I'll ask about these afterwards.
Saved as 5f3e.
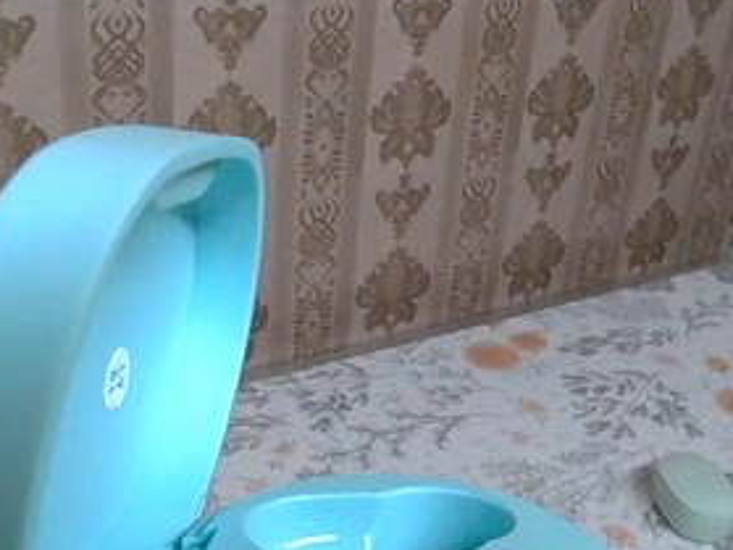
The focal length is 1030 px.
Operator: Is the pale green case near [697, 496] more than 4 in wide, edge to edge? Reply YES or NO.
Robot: NO.
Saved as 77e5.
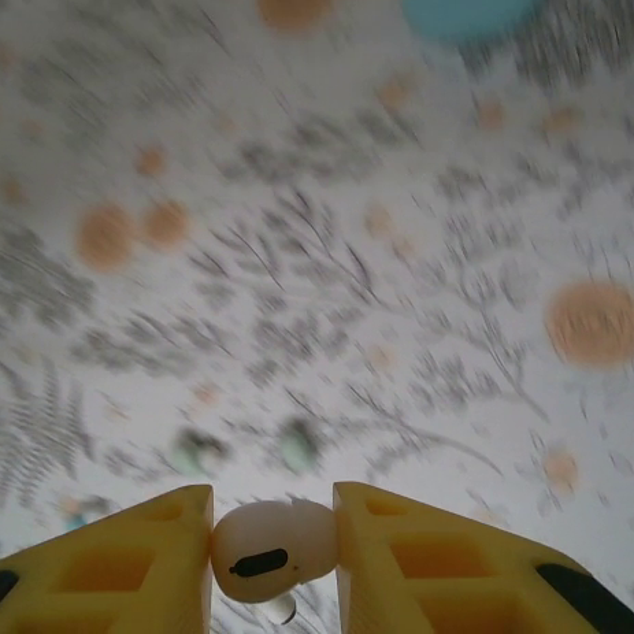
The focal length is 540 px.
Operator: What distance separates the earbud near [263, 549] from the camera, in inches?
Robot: Around 3.2 in.
